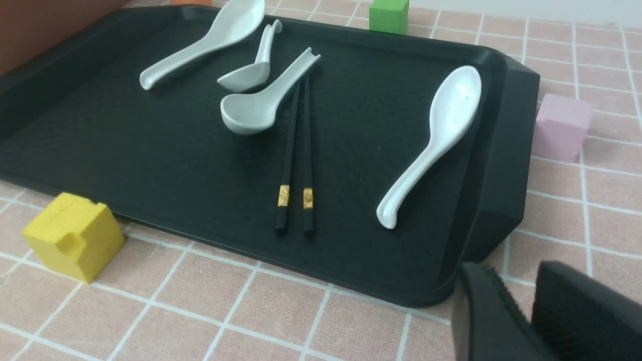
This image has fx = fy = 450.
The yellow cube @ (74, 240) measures 5 cm across.
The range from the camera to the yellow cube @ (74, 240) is 27 cm.
